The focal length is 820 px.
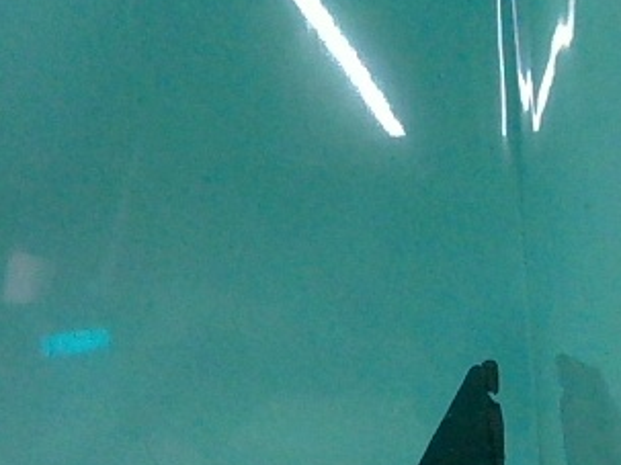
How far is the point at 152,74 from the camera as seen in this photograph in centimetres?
15.2

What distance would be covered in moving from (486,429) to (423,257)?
0.188 ft

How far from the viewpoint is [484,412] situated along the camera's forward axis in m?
0.090

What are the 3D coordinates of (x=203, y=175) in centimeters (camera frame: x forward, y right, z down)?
(15.4, -1.9, -1.1)

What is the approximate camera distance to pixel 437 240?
14.1 cm

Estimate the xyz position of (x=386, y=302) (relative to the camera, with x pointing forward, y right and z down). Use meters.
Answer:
(0.145, 0.014, 0.012)

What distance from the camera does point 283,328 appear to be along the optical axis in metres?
0.154

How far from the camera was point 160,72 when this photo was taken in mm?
152

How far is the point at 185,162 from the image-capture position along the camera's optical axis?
0.154 m

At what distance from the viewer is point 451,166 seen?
0.454 ft

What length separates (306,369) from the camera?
0.502 ft

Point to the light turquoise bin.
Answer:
[181, 220]
